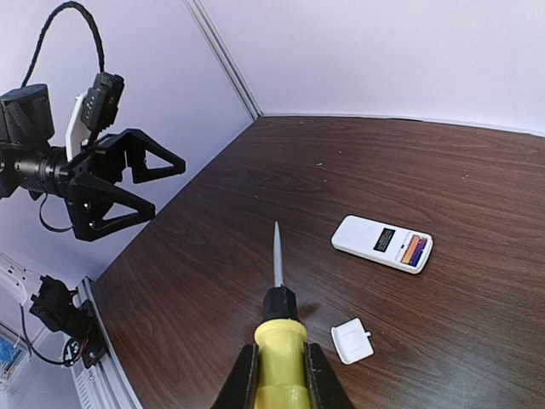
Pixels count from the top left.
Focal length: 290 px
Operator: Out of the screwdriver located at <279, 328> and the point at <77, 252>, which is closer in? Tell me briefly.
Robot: The screwdriver located at <279, 328>, by the look of it.
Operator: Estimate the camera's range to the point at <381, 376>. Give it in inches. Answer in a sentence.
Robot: The depth is 10 inches.
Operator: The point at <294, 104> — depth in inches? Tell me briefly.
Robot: Roughly 31 inches.
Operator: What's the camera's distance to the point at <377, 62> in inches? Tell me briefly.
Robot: Looks like 21 inches.
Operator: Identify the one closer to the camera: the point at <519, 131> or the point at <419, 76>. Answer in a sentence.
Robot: Pretty sure it's the point at <519, 131>.
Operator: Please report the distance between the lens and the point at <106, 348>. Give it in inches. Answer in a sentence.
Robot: It's roughly 17 inches from the lens.
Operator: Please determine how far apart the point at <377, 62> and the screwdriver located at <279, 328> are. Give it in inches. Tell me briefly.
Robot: Looks like 23 inches.
